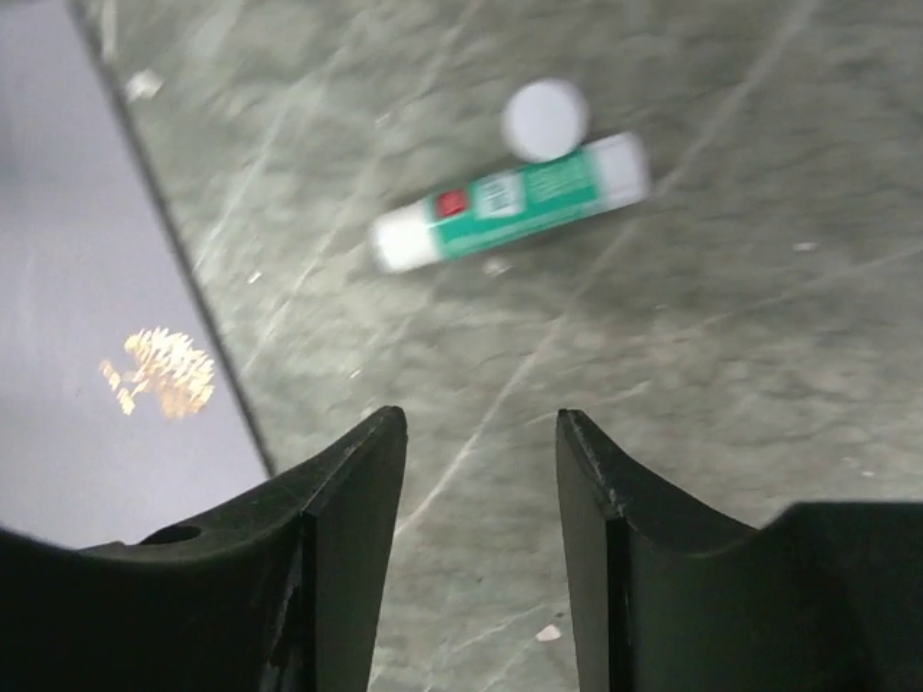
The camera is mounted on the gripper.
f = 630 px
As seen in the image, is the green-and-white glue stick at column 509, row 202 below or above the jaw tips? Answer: Above.
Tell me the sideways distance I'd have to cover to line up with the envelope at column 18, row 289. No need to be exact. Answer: Left by 0.15 m.
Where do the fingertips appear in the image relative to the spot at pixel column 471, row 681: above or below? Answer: Above.
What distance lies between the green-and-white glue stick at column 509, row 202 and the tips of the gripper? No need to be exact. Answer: 0.06 m.
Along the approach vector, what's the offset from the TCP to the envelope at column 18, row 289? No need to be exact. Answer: 0.06 m.
